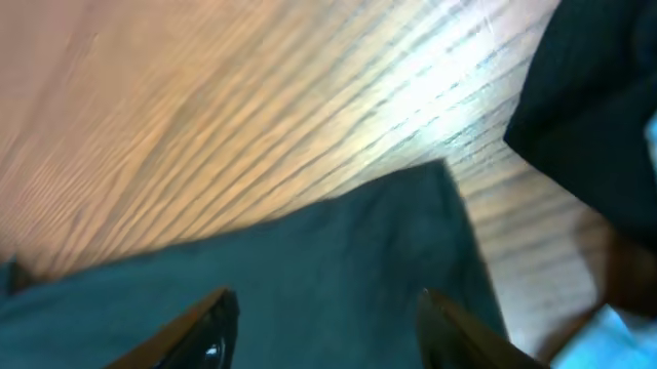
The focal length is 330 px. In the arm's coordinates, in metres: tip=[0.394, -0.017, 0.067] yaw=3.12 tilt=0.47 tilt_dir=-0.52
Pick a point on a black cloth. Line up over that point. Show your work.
Black cloth: pixel (587, 108)
Spot straight below the gripper: (388, 226)
Gap right in the image ~ 0.068 m
Gap up in the image ~ 0.055 m
Image right, in the arm's axes = (cos(yaw), sin(yaw)) = (cos(3.12), sin(3.12)) = (-1.000, 0.022)
Image up, in the arm's axes = (-sin(yaw), cos(yaw)) = (-0.022, -1.000)
Move = gap right * image right + gap up * image up = 0.068 * (-1.000, 0.022) + 0.055 * (-0.022, -1.000) = (-0.069, -0.054) m
Target = tip + move = (0.394, -0.017) + (-0.069, -0.054) = (0.325, -0.071) m
Length of the move = sqrt((-0.069)**2 + (-0.054)**2) = 0.088 m
Lined up to begin with (within 0.02 m)? 0.088 >= 0.02, so no
